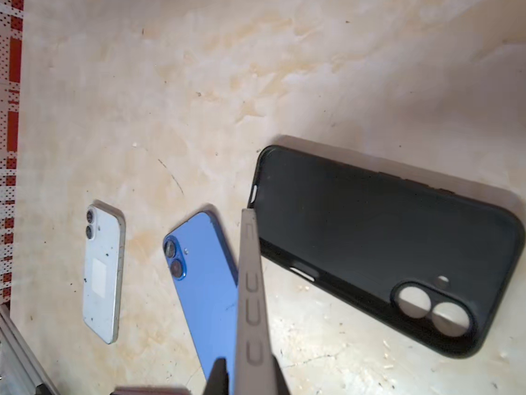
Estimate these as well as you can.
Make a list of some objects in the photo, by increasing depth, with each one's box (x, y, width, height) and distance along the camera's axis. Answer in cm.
black phone case: [248, 146, 277, 211], 18.6 cm
white smartphone: [82, 201, 43, 143], 35.4 cm

